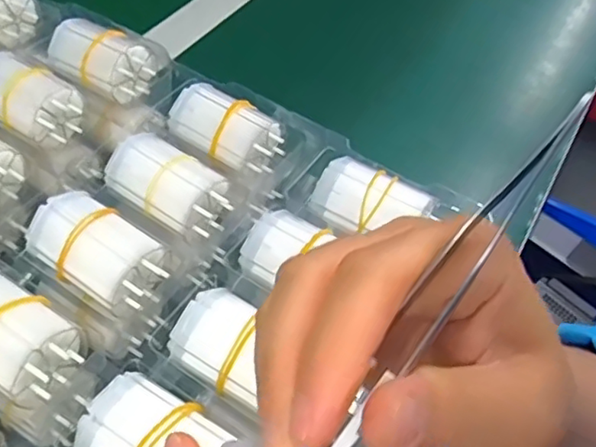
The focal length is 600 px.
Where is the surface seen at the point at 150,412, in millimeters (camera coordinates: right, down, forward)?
(-55, 71, 224)

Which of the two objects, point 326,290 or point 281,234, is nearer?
point 326,290

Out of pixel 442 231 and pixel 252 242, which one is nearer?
pixel 442 231

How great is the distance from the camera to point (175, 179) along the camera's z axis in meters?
0.296

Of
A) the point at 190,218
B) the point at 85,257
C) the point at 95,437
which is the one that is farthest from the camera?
the point at 190,218

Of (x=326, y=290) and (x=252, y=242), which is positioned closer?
(x=326, y=290)

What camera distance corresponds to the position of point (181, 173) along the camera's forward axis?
0.982 feet

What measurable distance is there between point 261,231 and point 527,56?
0.725m

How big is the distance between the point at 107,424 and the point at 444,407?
13.5 cm

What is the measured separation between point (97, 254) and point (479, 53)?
76.2 centimetres

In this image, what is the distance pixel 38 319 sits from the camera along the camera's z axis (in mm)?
247

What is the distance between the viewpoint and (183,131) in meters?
0.332

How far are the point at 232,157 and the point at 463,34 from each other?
0.656 m

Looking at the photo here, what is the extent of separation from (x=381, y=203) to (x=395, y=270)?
15.4 cm

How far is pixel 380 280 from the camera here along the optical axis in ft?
0.466

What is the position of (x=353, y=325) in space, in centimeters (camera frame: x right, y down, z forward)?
(1.3, 2.4, 13.9)

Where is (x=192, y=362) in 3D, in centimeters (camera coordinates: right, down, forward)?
(-4.3, 5.8, 24.6)

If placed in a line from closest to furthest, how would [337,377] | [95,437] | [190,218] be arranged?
1. [337,377]
2. [95,437]
3. [190,218]

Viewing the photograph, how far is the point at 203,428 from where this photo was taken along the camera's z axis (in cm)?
22.3

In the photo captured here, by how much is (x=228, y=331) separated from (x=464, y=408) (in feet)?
0.423

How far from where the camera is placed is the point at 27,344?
23.6cm

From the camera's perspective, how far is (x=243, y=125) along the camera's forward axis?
0.319 m

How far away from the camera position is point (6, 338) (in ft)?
0.772
